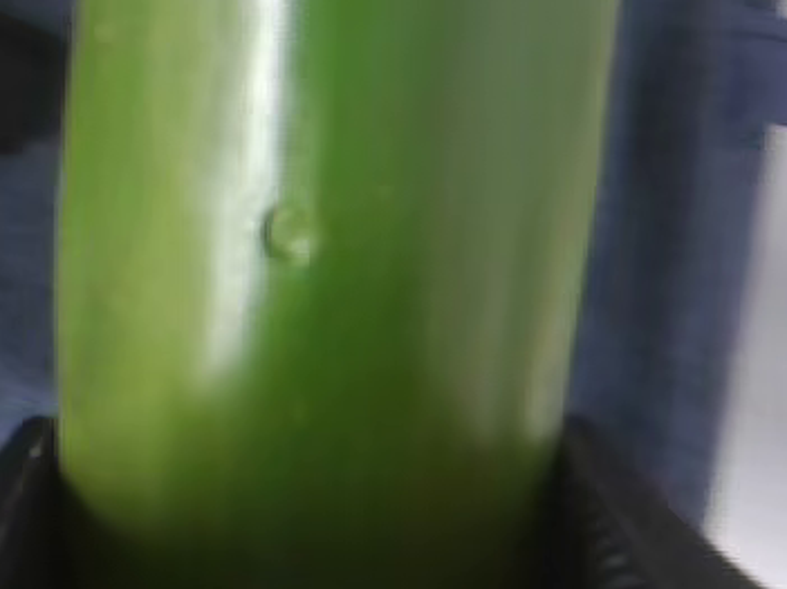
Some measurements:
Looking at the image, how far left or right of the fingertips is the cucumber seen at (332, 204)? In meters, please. Right by 0.002 metres.
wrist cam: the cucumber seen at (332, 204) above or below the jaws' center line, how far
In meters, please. Up by 0.042 metres.
